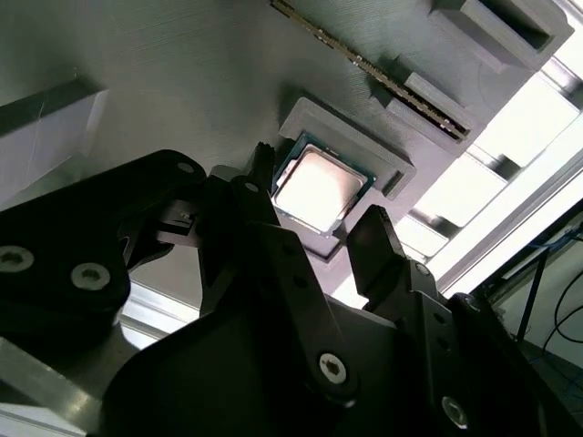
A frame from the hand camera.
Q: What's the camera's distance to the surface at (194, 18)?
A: 13.2 cm
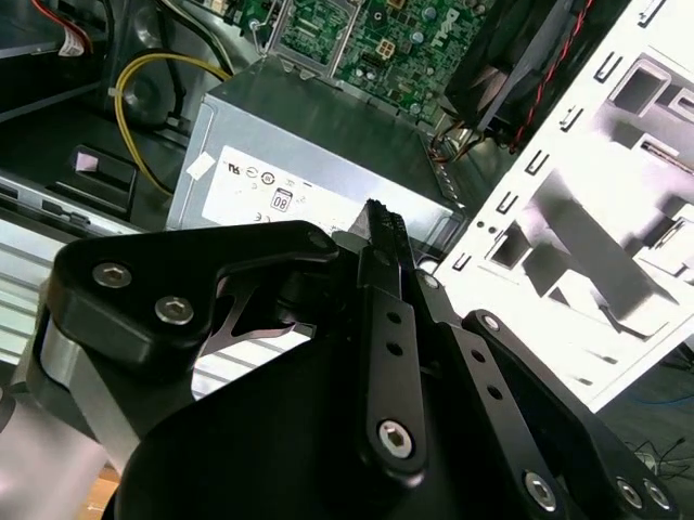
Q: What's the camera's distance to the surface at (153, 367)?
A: 7.1 cm
